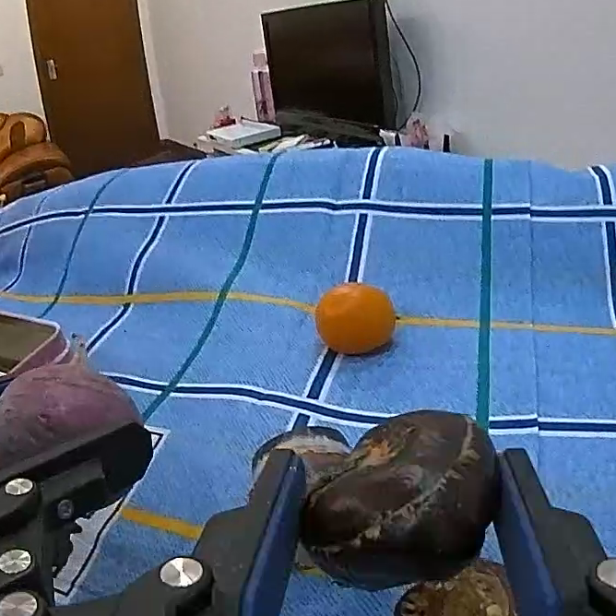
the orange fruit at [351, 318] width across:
4.1 cm.
